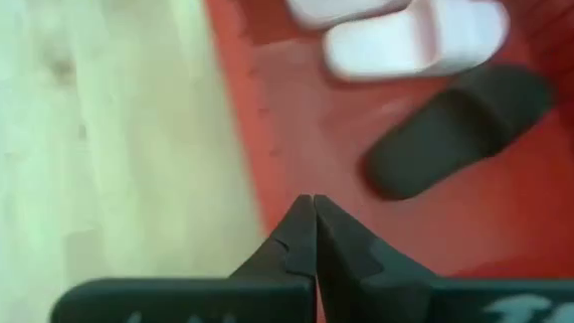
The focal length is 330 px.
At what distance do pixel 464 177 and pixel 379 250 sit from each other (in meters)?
0.421

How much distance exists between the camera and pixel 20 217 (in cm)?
39.4

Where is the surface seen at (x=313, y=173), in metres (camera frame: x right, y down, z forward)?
(0.034, 0.016, 0.427)

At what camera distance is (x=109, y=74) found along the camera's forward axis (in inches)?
17.23

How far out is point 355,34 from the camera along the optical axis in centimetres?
43.6

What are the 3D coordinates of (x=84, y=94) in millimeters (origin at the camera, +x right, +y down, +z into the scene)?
(-271, -90, 430)

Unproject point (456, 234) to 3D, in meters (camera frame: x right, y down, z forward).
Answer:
(0.217, 0.094, 0.412)

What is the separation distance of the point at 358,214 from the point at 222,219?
17.4 cm

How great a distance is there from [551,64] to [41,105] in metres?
0.682

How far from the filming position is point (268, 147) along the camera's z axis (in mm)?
230

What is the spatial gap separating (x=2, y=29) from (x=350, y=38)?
47.4 cm

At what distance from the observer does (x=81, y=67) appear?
436mm

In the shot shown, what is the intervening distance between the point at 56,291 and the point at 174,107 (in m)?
0.264

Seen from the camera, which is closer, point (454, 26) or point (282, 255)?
point (282, 255)

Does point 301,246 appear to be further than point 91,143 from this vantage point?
No

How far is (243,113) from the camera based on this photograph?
0.232 m

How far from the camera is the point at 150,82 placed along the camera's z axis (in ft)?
1.446

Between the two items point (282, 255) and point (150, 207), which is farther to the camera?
point (150, 207)

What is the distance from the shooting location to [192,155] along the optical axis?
0.427m

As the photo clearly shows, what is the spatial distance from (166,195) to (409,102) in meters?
0.352

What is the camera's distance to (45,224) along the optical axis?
1.296 ft
